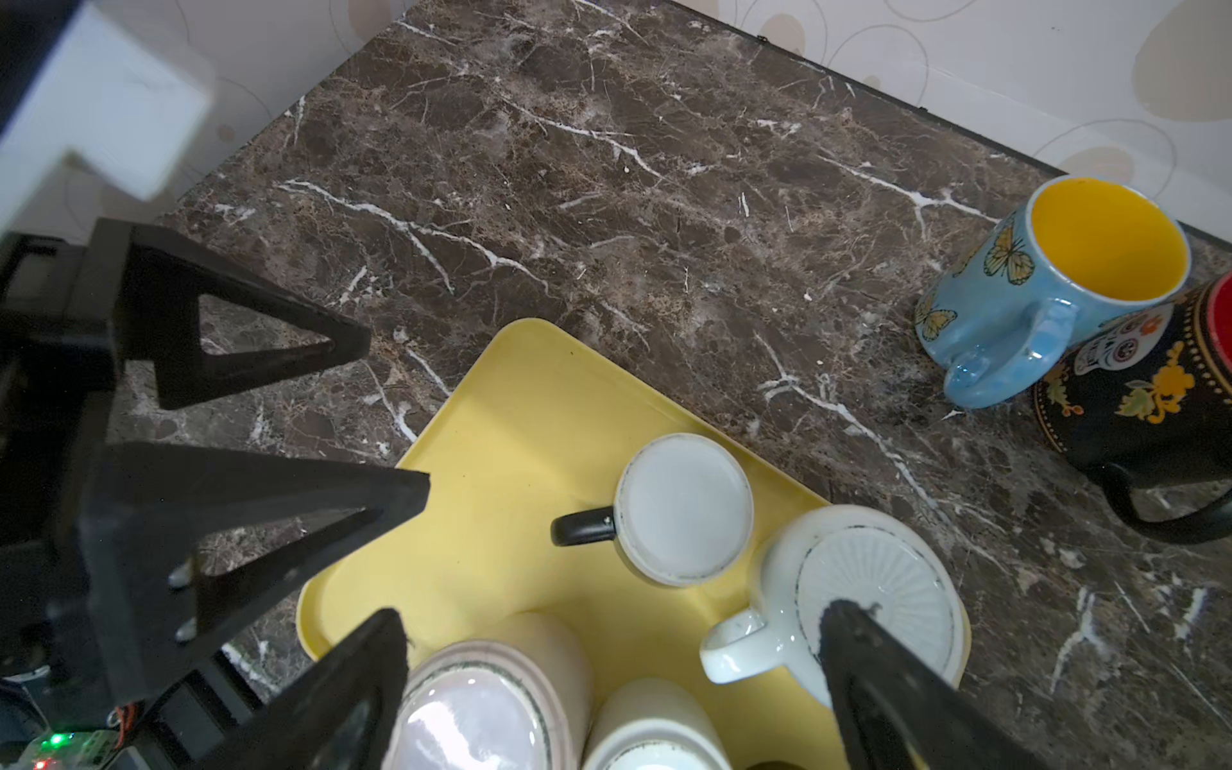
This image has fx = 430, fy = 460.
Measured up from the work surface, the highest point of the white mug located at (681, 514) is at 10.7 cm.
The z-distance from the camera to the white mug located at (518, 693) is 17.8 cm.
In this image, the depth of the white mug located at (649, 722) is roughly 20.7 cm.
